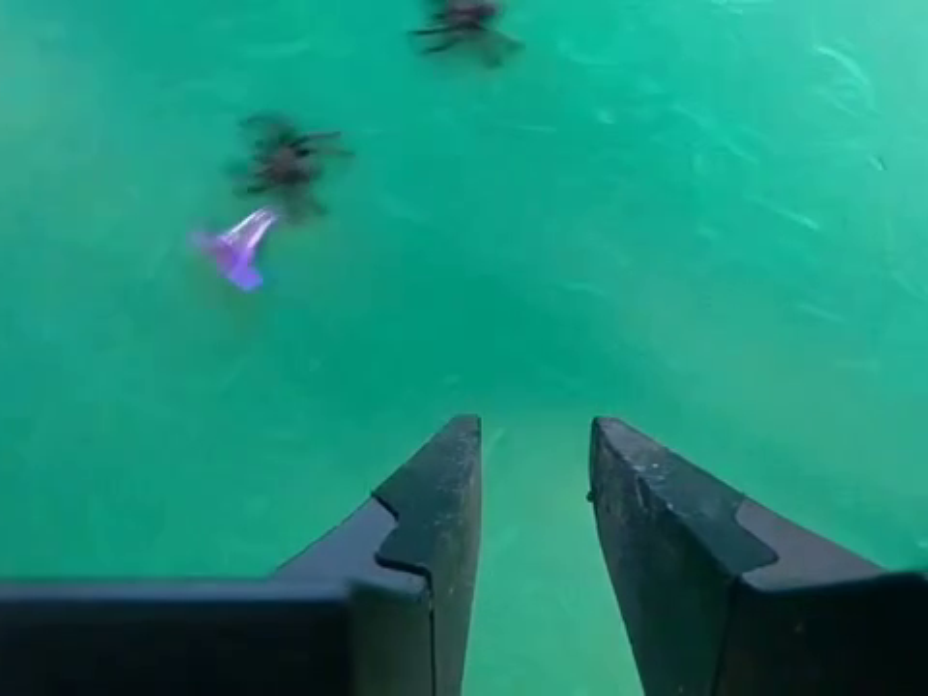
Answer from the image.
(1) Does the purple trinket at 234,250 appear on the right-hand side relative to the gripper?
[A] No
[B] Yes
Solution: [A] No
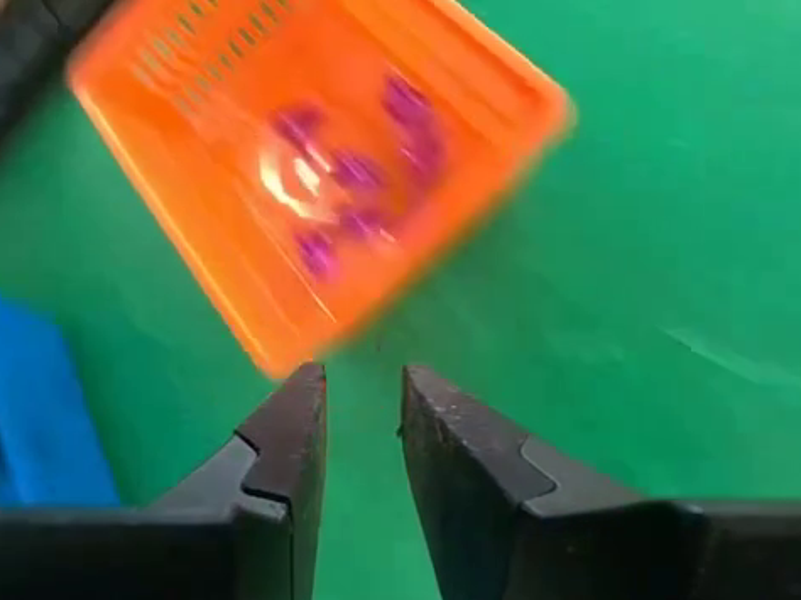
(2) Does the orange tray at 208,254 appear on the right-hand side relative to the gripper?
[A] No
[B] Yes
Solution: [A] No
